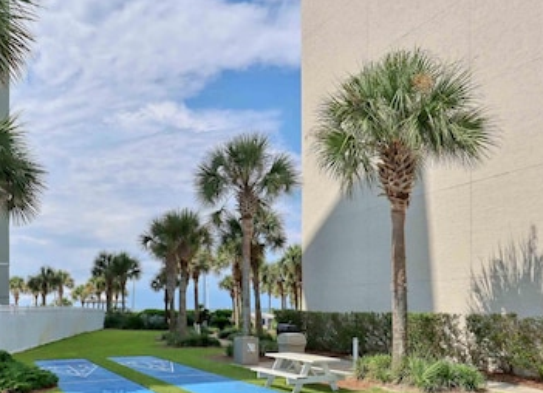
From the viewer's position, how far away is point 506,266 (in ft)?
50.0

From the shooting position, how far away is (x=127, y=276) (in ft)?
164

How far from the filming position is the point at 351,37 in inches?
859

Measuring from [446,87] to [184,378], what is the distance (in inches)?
371

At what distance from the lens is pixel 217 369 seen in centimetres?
1548

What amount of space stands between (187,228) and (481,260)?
15.6 m

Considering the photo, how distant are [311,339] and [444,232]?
709 centimetres

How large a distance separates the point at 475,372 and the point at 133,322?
34216mm

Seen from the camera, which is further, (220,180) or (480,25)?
(220,180)

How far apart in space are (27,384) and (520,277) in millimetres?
12550

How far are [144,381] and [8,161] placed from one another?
655 cm

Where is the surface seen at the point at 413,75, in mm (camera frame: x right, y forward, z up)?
(3164, 13064, 2710)

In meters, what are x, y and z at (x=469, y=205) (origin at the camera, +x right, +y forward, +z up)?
(5.68, 16.57, -0.32)

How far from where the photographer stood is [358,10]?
2157 centimetres

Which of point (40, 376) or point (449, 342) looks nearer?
point (40, 376)

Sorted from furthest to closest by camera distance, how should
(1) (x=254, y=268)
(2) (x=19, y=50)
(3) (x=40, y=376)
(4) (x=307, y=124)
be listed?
(1) (x=254, y=268)
(4) (x=307, y=124)
(3) (x=40, y=376)
(2) (x=19, y=50)

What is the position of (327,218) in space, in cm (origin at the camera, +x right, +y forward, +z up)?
(220, 2246, -98)

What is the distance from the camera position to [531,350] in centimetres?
1352

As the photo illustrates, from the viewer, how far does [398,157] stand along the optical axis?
13448 mm

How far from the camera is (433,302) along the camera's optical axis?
17.3 m

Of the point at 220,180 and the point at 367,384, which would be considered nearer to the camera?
the point at 367,384

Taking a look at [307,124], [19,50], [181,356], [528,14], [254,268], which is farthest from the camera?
[254,268]

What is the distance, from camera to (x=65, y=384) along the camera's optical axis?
1220 cm
